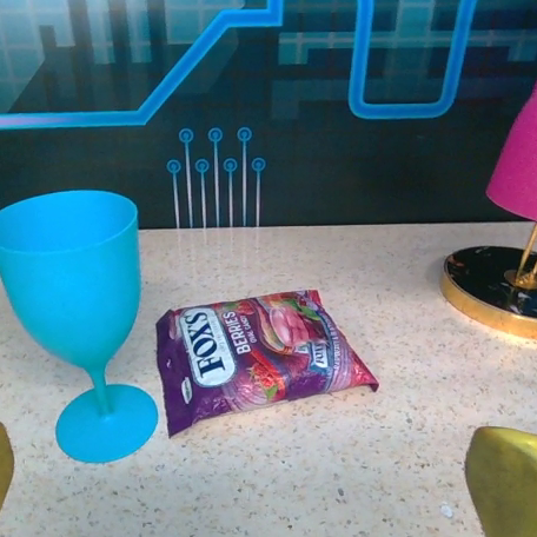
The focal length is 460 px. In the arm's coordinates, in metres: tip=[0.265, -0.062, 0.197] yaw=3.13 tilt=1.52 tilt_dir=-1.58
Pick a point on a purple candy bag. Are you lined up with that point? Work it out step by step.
Purple candy bag: at (254, 353)
Going straight down, the gripper lands: below the image
Offset right in the image ≈ 0.012 m
Offset up in the image ≈ 0.221 m
Image right, in the arm's axes = (cos(yaw), sin(yaw)) = (cos(3.13), sin(3.13)) = (-1.000, 0.012)
Image up, in the arm's axes = (-sin(yaw), cos(yaw)) = (-0.012, -1.000)
Move = offset right * image right + offset up * image up = 0.012 * (-1.000, 0.012) + 0.221 * (-0.012, -1.000) = (-0.015, -0.221) m
Target = tip + move = (0.265, -0.062) + (-0.015, -0.221) = (0.250, -0.283) m
Length of the move = sqrt((-0.015)^2 + (-0.221)^2) = 0.222 m
Lined up (within 0.02 m)? 0.222 >= 0.02, so no
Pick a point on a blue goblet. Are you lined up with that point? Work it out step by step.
Blue goblet: at (78, 306)
Going straight down, the gripper lands: below the image
Offset right in the image ≈ -0.087 m
Offset up in the image ≈ 0.140 m
Image right, in the arm's axes = (cos(yaw), sin(yaw)) = (cos(3.13), sin(3.13)) = (-1.000, 0.012)
Image up, in the arm's axes = (-sin(yaw), cos(yaw)) = (-0.012, -1.000)
Move = offset right * image right + offset up * image up = -0.087 * (-1.000, 0.012) + 0.140 * (-0.012, -1.000) = (0.085, -0.141) m
Target = tip + move = (0.265, -0.062) + (0.085, -0.141) = (0.350, -0.203) m
Length of the move = sqrt(0.085^2 + (-0.141)^2) = 0.165 m
Lined up (within 0.02 m)? 0.165 >= 0.02, so no
